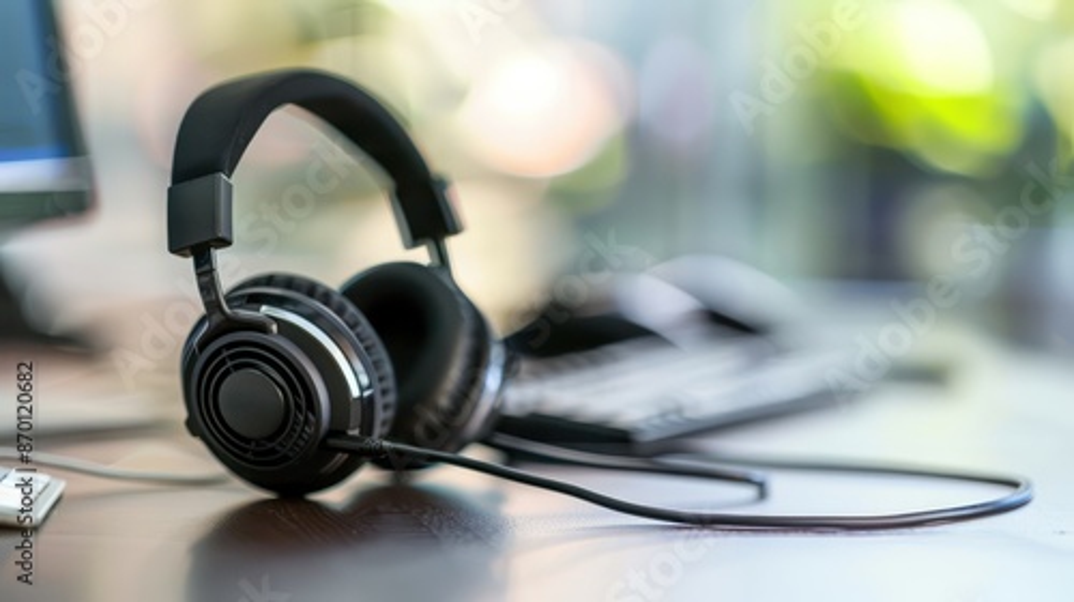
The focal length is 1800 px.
Operator: Longest side of the ear cup at (x=426, y=349) — how long in millimetres? Reply in plain English.
Robot: The estimate for the length of the ear cup at (x=426, y=349) is 109 mm.
Operator: Ranking the computer keyboard at (x=660, y=390) and the headset headband at (x=245, y=117) by distance from the camera, which comes out farther? Reply in plain English.
Robot: Between the computer keyboard at (x=660, y=390) and the headset headband at (x=245, y=117), the one lying at greater depth is the computer keyboard.
Operator: How far away from the viewer does the black cable at (x=707, y=519) sit in millimetres? Reply in plain English.
Robot: The camera is separated from the black cable at (x=707, y=519) by 912 mm.
